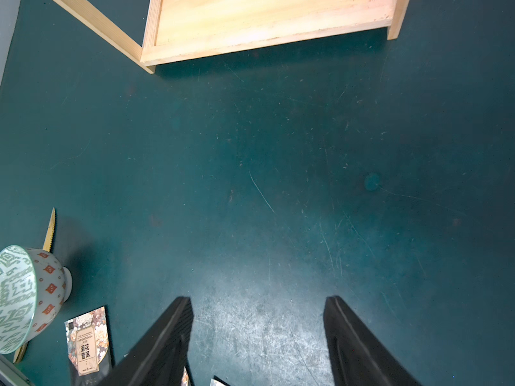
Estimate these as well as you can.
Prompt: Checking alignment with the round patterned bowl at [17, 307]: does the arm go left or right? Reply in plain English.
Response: For alignment with the round patterned bowl at [17, 307], the direction of travel is left.

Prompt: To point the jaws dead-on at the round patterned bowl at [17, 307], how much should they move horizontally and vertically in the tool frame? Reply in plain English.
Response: In the end effector's frame, pointing the fingers straight at the round patterned bowl at [17, 307] calls for a shift of 32.3 cm left and 18.1 cm down.

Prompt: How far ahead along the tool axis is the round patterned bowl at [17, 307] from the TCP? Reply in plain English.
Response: The round patterned bowl at [17, 307] lies ahead of the gripper tips, along the gripper axis, by 13.2 cm.

